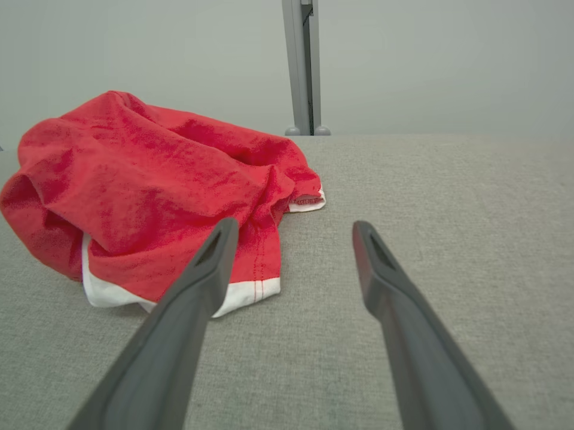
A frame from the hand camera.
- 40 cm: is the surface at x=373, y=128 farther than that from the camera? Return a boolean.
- True
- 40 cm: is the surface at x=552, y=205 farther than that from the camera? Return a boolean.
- False
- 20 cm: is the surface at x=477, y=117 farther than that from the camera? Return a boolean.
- True
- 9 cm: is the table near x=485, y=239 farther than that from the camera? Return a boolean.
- True
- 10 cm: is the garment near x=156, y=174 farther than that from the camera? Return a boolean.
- True
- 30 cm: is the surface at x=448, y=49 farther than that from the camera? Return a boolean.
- True
